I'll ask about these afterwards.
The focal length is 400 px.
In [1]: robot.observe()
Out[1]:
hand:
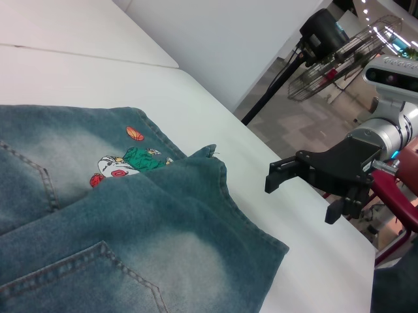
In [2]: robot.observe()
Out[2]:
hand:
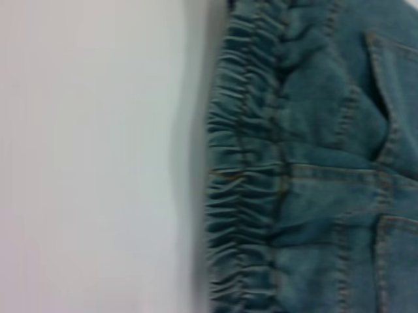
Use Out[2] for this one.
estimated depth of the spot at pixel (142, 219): 20.7 cm
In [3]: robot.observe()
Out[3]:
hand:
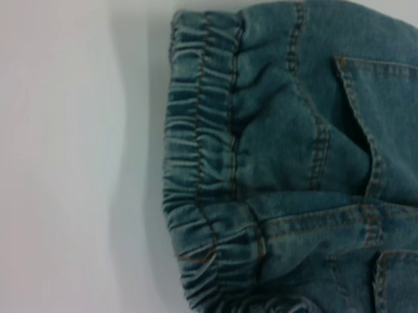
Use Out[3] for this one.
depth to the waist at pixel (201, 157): 22.6 cm
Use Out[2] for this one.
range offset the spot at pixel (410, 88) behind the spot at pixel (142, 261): 13.6 cm
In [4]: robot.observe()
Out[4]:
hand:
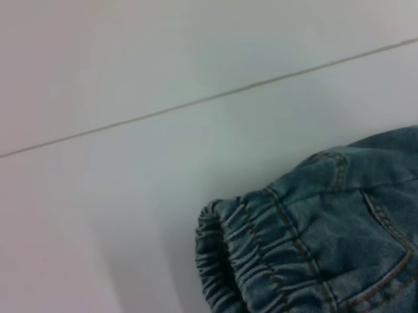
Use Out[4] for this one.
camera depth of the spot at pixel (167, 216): 29.2 cm
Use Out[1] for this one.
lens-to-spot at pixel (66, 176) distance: 36.8 cm
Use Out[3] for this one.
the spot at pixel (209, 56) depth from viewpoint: 23.5 cm
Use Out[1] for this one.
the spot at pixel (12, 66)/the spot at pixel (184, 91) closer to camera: the spot at pixel (12, 66)
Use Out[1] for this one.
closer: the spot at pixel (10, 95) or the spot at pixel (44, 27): the spot at pixel (10, 95)
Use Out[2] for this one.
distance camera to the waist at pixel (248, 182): 23.5 cm
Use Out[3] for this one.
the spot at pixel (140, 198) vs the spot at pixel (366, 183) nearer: the spot at pixel (140, 198)
